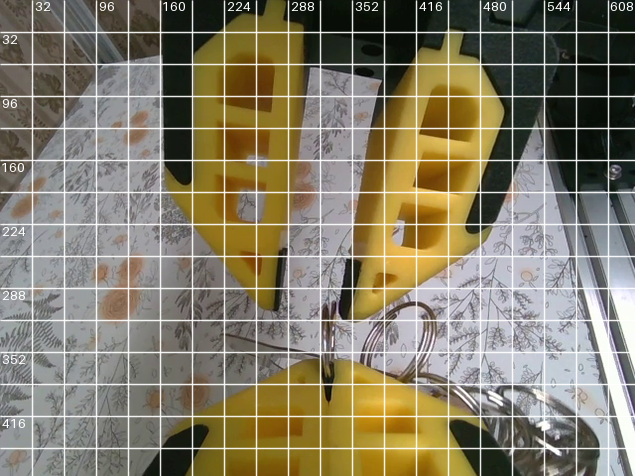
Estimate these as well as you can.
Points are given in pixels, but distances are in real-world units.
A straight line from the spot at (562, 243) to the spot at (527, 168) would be 3.5 inches long.
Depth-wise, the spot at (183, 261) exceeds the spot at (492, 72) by 13.5 inches.
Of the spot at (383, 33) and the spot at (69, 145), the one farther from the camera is the spot at (69, 145).
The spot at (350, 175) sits 16.9 inches from the camera.
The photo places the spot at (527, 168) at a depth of 15.0 inches.
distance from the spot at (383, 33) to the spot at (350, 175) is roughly 13.0 inches
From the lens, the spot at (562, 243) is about 13.0 inches away.
